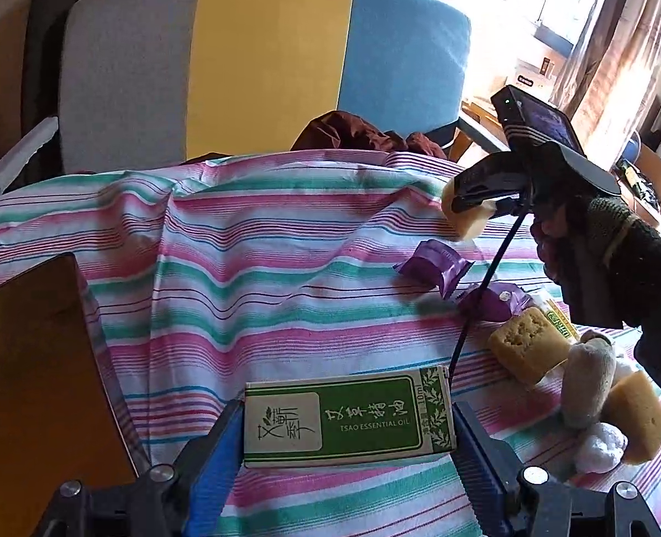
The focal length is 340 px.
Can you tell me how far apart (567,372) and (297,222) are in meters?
0.283

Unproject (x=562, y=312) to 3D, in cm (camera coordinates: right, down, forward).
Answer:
(24.4, 3.9, 29.5)

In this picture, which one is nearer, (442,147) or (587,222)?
(587,222)

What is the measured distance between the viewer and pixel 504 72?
970mm

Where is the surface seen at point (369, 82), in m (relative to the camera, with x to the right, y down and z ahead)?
(0.094, -0.491, 0.788)

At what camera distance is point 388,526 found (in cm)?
14.8

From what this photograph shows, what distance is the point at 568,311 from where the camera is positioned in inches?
12.97

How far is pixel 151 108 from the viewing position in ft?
2.271

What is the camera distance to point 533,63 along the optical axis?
0.883m

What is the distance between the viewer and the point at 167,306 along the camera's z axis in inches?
8.60

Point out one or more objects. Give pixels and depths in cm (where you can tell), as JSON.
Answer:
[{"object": "green box", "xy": [349, 415], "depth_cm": 10.0}, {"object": "crumbly yellow cake", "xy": [528, 340], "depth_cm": 24.0}, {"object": "striped cloth", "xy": [261, 281], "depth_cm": 26.7}, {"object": "open yellow carton", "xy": [11, 403]}]

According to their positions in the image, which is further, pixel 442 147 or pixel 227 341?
pixel 442 147

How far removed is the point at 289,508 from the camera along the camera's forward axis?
0.482 feet

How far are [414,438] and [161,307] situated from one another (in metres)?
0.193

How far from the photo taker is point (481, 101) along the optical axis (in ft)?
3.646

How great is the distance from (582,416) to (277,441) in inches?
9.81

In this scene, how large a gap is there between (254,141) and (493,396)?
31.19 inches

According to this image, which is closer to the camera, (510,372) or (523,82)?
(510,372)
